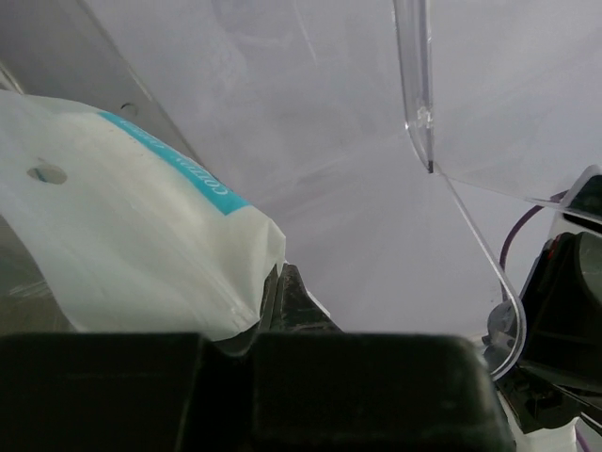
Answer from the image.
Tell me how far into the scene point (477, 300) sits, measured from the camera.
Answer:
0.565 m
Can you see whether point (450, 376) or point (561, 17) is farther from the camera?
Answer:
point (561, 17)
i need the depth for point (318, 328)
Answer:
0.080 m
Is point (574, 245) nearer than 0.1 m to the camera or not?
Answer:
no
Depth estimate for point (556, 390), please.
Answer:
0.324 m
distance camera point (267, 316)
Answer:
0.089 m
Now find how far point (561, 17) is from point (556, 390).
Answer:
0.437 m
